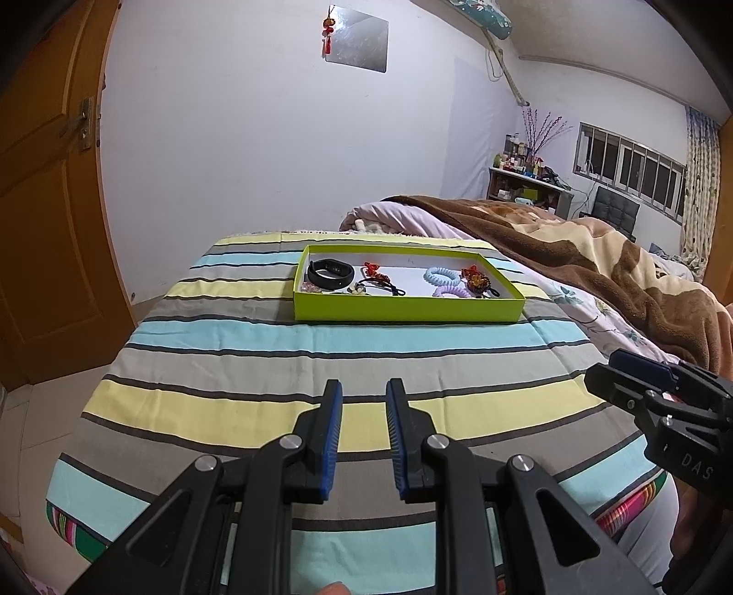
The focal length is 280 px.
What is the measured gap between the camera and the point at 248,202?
1181 mm

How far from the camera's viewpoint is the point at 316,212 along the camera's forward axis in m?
1.420

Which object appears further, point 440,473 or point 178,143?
point 178,143

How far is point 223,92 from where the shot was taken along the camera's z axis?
0.813 m

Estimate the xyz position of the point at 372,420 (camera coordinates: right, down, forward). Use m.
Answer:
(0.007, 0.079, 0.201)

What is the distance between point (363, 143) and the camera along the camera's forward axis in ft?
4.423

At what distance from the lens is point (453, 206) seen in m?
0.822

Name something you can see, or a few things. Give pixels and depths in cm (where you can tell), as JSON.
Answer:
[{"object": "brown-and-cream blanket", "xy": [595, 256], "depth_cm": 65.0}, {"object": "red ornament", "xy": [328, 30]}, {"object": "square reflective panel", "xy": [358, 44]}, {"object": "cluttered shelf", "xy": [526, 174], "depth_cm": 199.7}, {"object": "striped cloth", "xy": [284, 366], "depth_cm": 24.0}, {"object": "barred window", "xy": [631, 169]}]

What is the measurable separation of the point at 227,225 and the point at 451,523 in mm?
1386

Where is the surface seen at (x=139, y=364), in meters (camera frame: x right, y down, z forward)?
(-0.221, 0.049, 0.213)

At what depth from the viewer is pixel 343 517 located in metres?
0.134

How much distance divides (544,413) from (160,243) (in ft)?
4.618

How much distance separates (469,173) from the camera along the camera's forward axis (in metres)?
1.970

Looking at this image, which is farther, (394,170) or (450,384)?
(394,170)

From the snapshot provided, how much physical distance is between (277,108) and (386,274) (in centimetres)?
115.5

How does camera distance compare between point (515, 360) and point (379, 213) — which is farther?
point (379, 213)

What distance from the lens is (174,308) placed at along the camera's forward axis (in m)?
0.295

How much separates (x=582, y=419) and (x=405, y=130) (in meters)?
1.753
